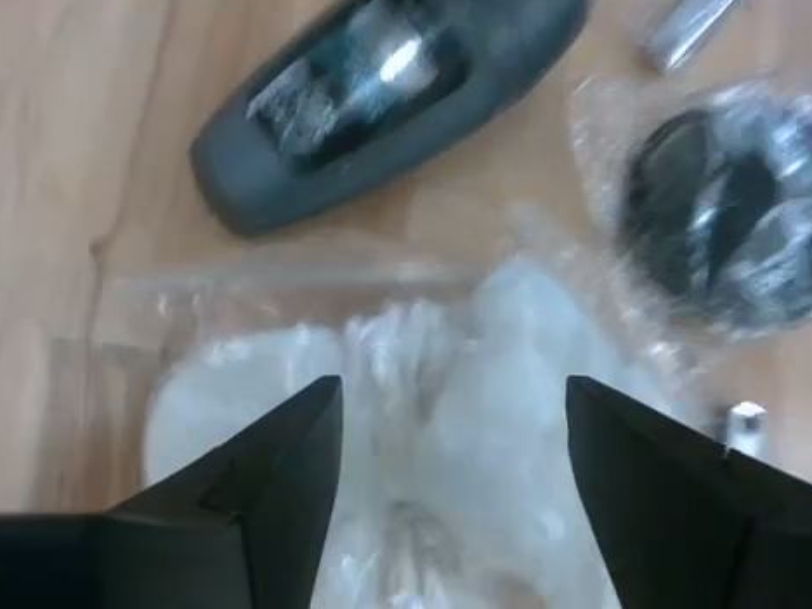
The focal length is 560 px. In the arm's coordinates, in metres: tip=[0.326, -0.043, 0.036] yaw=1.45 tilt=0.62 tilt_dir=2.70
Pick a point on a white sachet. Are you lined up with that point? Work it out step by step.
White sachet: pixel (408, 419)
Spot straight below the gripper: (429, 407)
Gap right in the image ≈ -0.005 m
Gap up in the image ≈ -0.004 m
Image right, in the arm's axes = (cos(yaw), sin(yaw)) = (cos(1.45), sin(1.45)) = (0.121, 0.993)
Image up, in the arm's axes = (-sin(yaw), cos(yaw)) = (-0.993, 0.121)
Move = gap right * image right + gap up * image up = -0.005 * (0.121, 0.993) + (-0.004) * (-0.993, 0.121) = (0.003, -0.005) m
Target = tip + move = (0.326, -0.043) + (0.003, -0.005) = (0.329, -0.048) m
Distance to move = sqrt(0.003^2 + (-0.005)^2) = 0.006 m
Lined up (within 0.02 m)? 0.006 < 0.02, so yes
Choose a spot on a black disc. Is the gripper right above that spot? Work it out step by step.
Black disc: pixel (746, 202)
Spot straight below the gripper: (429, 407)
Gap right in the image ≈ 0.107 m
Gap up in the image ≈ 0.065 m
Image right, in the arm's axes = (cos(yaw), sin(yaw)) = (cos(1.45), sin(1.45)) = (0.121, 0.993)
Image up, in the arm's axes = (-sin(yaw), cos(yaw)) = (-0.993, 0.121)
Move = gap right * image right + gap up * image up = 0.107 * (0.121, 0.993) + 0.065 * (-0.993, 0.121) = (-0.052, 0.114) m
Target = tip + move = (0.326, -0.043) + (-0.052, 0.114) = (0.274, 0.071) m
Distance to move = sqrt((-0.052)^2 + 0.114^2) = 0.125 m
Lined up (within 0.02 m)? 0.125 >= 0.02, so no
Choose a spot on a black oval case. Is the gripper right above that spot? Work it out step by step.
Black oval case: pixel (382, 80)
Spot straight below the gripper: (429, 407)
Gap right in the image ≈ -0.015 m
Gap up in the image ≈ 0.075 m
Image right, in the arm's axes = (cos(yaw), sin(yaw)) = (cos(1.45), sin(1.45)) = (0.121, 0.993)
Image up, in the arm's axes = (-sin(yaw), cos(yaw)) = (-0.993, 0.121)
Move = gap right * image right + gap up * image up = -0.015 * (0.121, 0.993) + 0.075 * (-0.993, 0.121) = (-0.076, -0.006) m
Target = tip + move = (0.326, -0.043) + (-0.076, -0.006) = (0.250, -0.049) m
Distance to move = sqrt((-0.076)^2 + (-0.006)^2) = 0.076 m
Lined up (within 0.02 m)? 0.076 >= 0.02, so no
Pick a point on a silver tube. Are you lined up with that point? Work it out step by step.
Silver tube: pixel (694, 19)
Spot straight below the gripper: (429, 407)
Gap right in the image ≈ 0.104 m
Gap up in the image ≈ 0.140 m
Image right, in the arm's axes = (cos(yaw), sin(yaw)) = (cos(1.45), sin(1.45)) = (0.121, 0.993)
Image up, in the arm's axes = (-sin(yaw), cos(yaw)) = (-0.993, 0.121)
Move = gap right * image right + gap up * image up = 0.104 * (0.121, 0.993) + 0.140 * (-0.993, 0.121) = (-0.126, 0.120) m
Target = tip + move = (0.326, -0.043) + (-0.126, 0.120) = (0.200, 0.077) m
Distance to move = sqrt((-0.126)^2 + 0.120^2) = 0.174 m
Lined up (within 0.02 m)? 0.174 >= 0.02, so no
